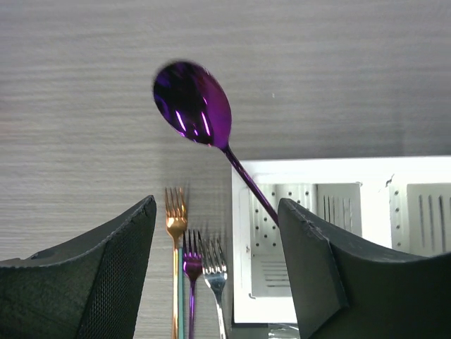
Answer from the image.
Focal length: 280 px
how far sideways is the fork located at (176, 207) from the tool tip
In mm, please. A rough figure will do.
The side offset from the fingertips to the fork located at (176, 207) works out to 52 mm to the left.

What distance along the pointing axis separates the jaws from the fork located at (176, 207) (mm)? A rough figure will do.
The gripper's remaining advance to be level with the fork located at (176, 207) is 88 mm.

